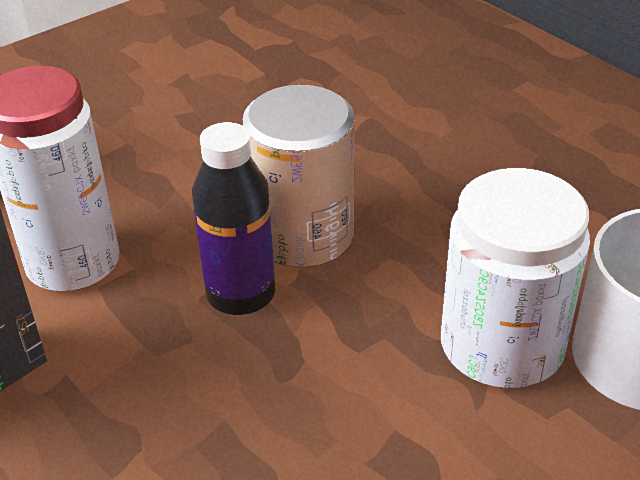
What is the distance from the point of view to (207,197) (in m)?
0.601

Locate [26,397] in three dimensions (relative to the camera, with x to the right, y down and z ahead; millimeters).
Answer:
(-183, 98, 611)

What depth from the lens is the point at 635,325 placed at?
55.5 centimetres

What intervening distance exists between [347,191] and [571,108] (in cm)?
27.1

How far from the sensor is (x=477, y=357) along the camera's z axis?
593 millimetres

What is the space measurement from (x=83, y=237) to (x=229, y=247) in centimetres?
10.4

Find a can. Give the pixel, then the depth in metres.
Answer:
(305, 171), 0.632 metres

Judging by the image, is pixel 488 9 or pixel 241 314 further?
pixel 488 9

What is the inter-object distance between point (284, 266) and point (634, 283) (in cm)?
23.8

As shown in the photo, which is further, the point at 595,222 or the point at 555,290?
the point at 595,222

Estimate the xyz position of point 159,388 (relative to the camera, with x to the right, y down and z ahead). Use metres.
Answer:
(-0.101, 0.093, 0.614)

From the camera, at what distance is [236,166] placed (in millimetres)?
590

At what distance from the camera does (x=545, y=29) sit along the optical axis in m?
0.973

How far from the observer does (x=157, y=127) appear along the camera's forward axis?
2.711ft

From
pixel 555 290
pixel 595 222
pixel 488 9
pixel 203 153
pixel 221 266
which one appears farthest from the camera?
pixel 488 9

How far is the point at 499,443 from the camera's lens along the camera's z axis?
57.8cm

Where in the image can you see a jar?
(54, 180)

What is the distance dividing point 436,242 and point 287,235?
11.5 centimetres

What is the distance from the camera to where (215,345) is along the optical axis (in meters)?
0.640
